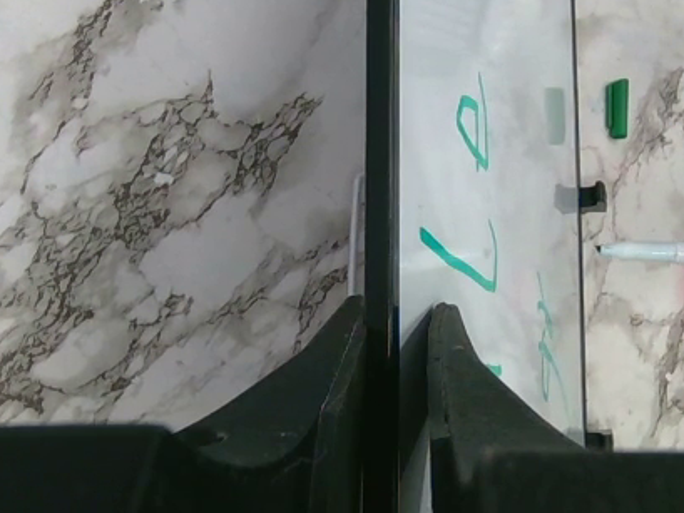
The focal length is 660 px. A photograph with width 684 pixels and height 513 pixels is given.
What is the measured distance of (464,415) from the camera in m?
0.083

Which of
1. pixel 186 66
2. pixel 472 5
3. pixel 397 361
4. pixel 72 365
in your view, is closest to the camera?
pixel 397 361

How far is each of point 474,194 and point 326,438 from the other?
0.369 ft

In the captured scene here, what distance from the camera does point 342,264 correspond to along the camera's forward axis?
1.131 ft

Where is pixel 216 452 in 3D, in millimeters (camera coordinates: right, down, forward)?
(-13, 20, 69)

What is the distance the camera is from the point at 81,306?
0.295 meters

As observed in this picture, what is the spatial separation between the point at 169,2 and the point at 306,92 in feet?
0.252

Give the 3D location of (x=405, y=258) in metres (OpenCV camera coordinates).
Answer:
(0.013, 0.000, 0.132)

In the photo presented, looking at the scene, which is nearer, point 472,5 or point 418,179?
point 418,179

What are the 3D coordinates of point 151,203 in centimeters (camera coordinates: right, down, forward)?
(-8.6, -2.5, 30.9)

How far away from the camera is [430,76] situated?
0.150 m

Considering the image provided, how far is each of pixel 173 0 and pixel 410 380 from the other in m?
0.258

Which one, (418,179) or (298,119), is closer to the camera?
(418,179)

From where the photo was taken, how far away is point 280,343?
0.328 metres

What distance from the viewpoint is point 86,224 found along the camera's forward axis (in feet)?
0.977

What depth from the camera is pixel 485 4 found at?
200 millimetres

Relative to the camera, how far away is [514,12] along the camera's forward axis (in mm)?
241

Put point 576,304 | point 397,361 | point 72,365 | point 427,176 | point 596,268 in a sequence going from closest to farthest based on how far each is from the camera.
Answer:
point 397,361
point 427,176
point 72,365
point 576,304
point 596,268

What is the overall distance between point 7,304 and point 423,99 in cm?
21.4

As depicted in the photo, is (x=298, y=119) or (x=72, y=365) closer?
(x=72, y=365)

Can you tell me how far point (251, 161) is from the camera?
32.9 centimetres

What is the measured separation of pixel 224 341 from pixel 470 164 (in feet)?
0.589
